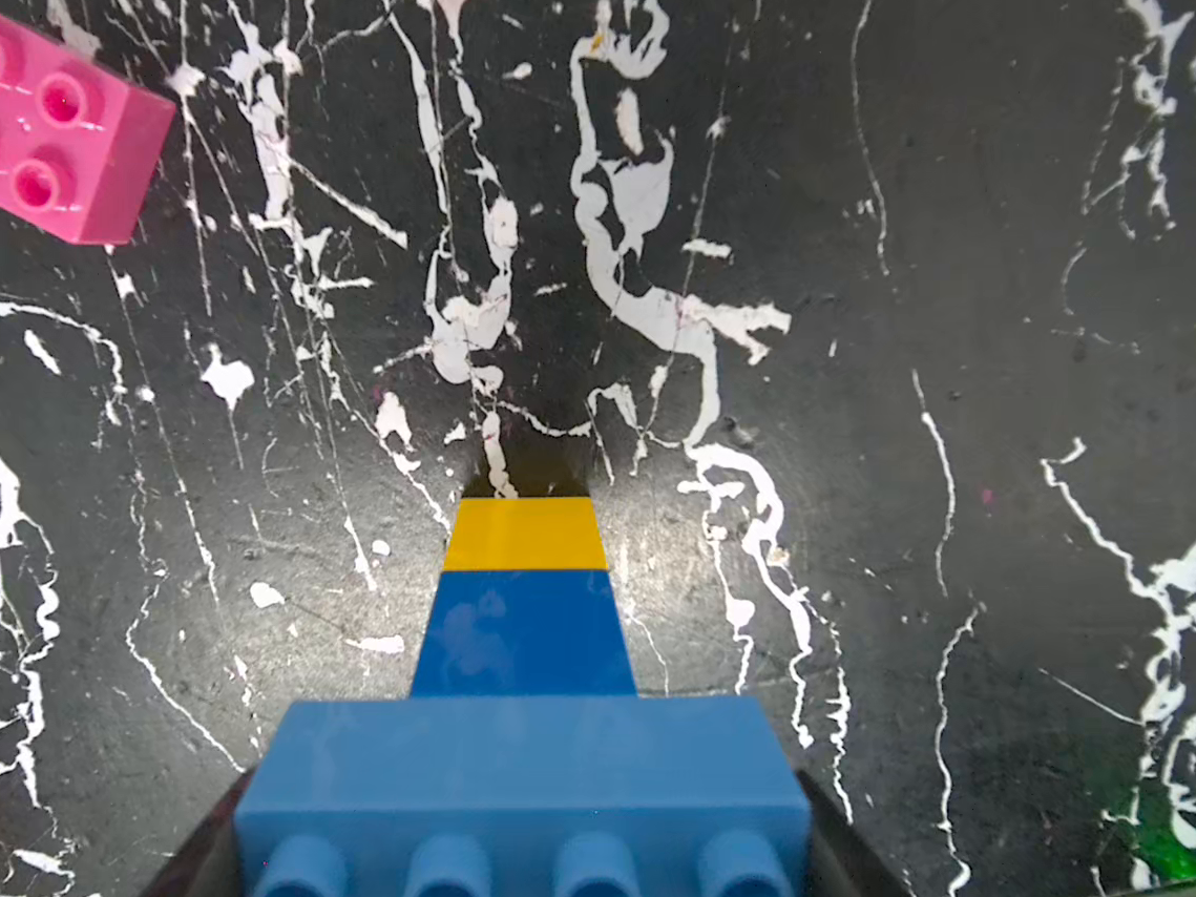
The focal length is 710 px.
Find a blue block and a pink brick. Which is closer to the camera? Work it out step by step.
Blue block: at (504, 855), depth ≈ 7.1 cm
Pink brick: at (49, 138), depth ≈ 13.3 cm
Depths: 7.1 < 13.3
Answer: blue block
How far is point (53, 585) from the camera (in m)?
0.169
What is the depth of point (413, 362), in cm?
16.0
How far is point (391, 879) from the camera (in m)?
0.071
